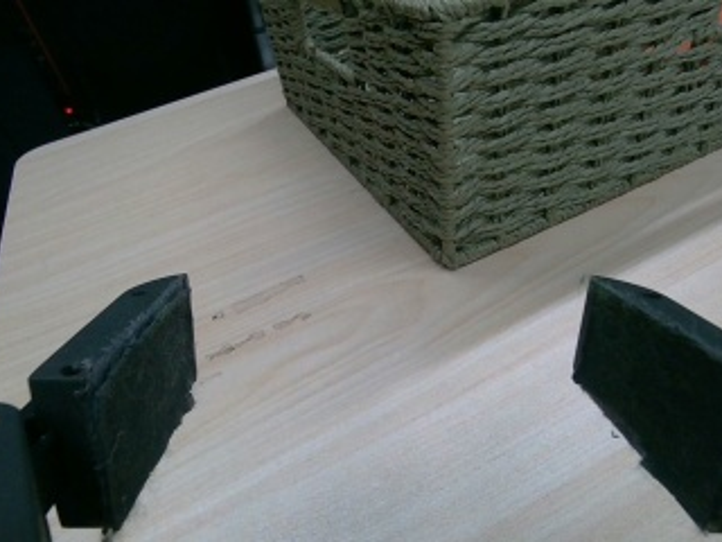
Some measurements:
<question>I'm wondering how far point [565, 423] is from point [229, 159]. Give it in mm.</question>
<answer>293 mm</answer>
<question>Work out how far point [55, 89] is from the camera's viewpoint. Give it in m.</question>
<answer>1.166 m</answer>
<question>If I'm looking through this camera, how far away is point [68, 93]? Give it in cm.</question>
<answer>117.8 cm</answer>
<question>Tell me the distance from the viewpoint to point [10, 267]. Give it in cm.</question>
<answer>30.8 cm</answer>
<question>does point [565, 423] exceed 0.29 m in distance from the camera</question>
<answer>no</answer>
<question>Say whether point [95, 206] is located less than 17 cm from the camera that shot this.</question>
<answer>no</answer>
